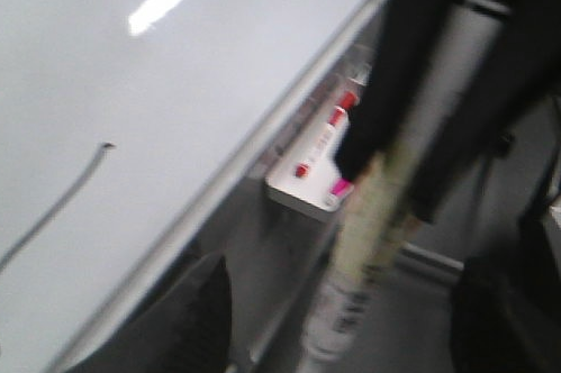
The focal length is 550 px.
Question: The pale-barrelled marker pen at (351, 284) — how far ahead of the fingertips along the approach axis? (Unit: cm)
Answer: ~2.3 centimetres

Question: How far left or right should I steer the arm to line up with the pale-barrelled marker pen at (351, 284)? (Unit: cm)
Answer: right by 0.2 centimetres

